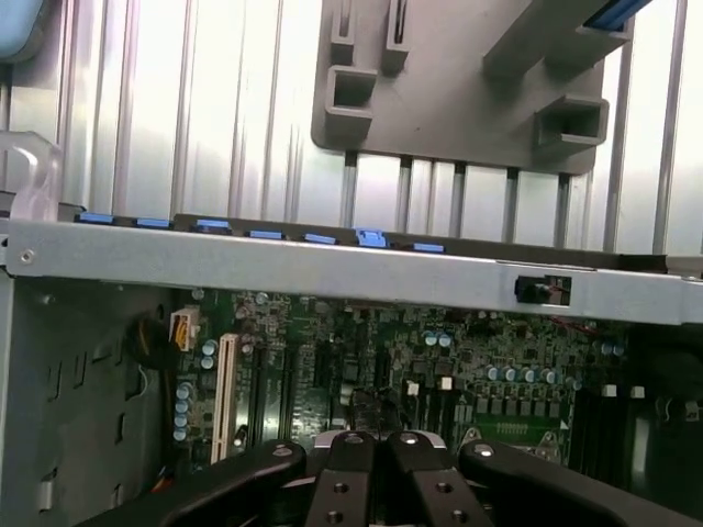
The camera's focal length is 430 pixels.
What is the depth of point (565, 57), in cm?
30.3
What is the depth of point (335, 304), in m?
0.29
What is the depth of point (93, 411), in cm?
19.8
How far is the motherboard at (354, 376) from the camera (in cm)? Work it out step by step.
Physical size: about 30.6 cm
Edges: (178, 380), (620, 372)
Apparent size = sqrt((620 - 178)^2 + (380 - 372)^2) = 442 px
Depth = focal length * physical size / apparent size = 430 * 30.6 / 442 = 29.8 cm
